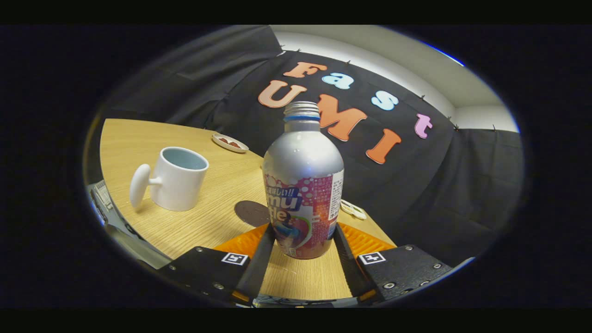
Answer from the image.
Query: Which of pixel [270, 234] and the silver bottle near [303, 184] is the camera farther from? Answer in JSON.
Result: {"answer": "pixel [270, 234]"}
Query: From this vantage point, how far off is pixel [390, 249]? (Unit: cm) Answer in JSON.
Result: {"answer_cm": 7.2}
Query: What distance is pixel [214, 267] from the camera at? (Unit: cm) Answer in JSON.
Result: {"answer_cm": 5.2}
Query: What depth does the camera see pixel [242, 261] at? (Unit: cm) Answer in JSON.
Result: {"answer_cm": 6.6}
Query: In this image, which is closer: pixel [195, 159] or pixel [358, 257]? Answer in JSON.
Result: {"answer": "pixel [358, 257]"}
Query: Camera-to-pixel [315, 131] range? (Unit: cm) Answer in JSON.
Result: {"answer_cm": 11.0}
